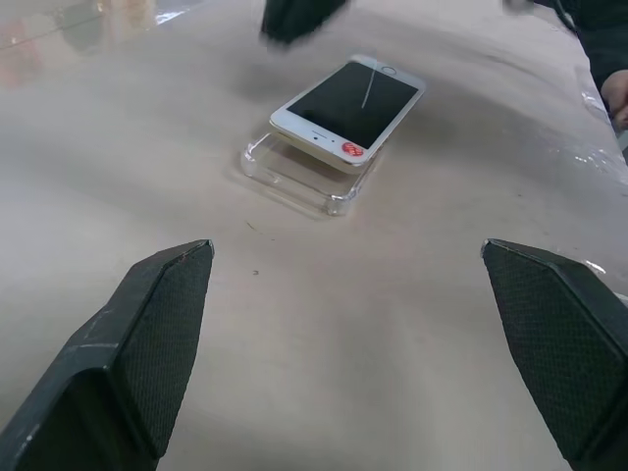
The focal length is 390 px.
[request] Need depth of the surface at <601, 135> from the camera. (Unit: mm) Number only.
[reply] 290
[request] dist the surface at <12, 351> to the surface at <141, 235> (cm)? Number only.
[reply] 5.5
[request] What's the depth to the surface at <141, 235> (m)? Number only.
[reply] 0.149
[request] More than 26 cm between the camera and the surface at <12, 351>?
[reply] Nope.
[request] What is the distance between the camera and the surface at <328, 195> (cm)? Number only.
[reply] 18.9
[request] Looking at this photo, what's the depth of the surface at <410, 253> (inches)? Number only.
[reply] 6.7
